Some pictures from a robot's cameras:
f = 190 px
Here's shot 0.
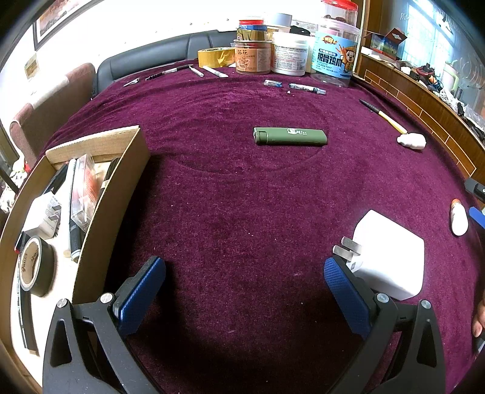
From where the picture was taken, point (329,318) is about eighty-eight millimetres away.
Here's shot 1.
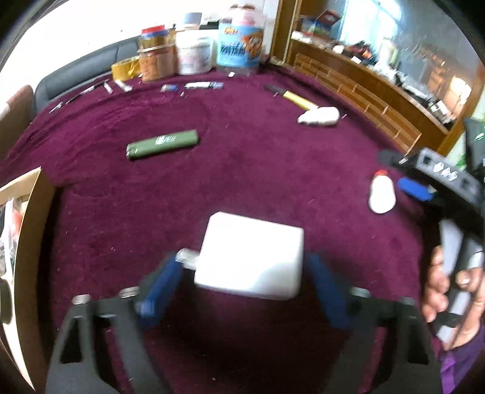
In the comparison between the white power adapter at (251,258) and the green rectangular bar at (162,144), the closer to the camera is the white power adapter.
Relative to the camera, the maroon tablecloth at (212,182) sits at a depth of one hundred sixty-three millimetres.
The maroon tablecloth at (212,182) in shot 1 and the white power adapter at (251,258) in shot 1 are eighty-four millimetres apart.
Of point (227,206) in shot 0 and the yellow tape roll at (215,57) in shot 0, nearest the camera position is point (227,206) in shot 0.
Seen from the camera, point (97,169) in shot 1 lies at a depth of one hundred fifty-eight millimetres.
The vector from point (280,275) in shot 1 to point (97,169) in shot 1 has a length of two hundred ten millimetres.
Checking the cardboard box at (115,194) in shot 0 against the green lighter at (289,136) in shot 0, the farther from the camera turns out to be the green lighter.
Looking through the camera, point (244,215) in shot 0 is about one hundred thirty-one millimetres away.
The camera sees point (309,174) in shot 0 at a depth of one hundred fifty-five millimetres.
